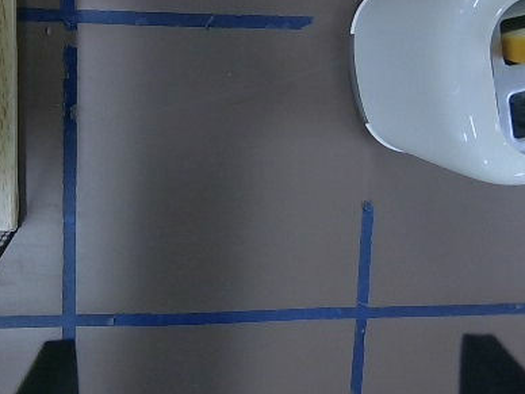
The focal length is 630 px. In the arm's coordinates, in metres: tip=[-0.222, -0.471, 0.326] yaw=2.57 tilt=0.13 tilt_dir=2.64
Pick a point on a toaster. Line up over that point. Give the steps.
Toaster: pixel (441, 98)
Going straight down, the gripper lands at: (178, 159)
Error right in the picture ≈ 0.138 m
Error up in the picture ≈ 0.051 m
Picture right, in the arm's axes = (cos(yaw), sin(yaw)) = (cos(2.57), sin(2.57)) = (-0.841, 0.541)
Picture up, in the arm's axes = (-sin(yaw), cos(yaw)) = (-0.541, -0.841)
Move = error right · picture right + error up · picture up = 0.138 · (-0.841, 0.541) + 0.051 · (-0.541, -0.841) = (-0.144, 0.032) m
Target = tip + move = (-0.222, -0.471) + (-0.144, 0.032) = (-0.366, -0.439) m
Distance to move = √((-0.144)² + 0.032²) = 0.148 m
Lined up before moving (within 0.02 m)? 0.148 ≥ 0.02, so no
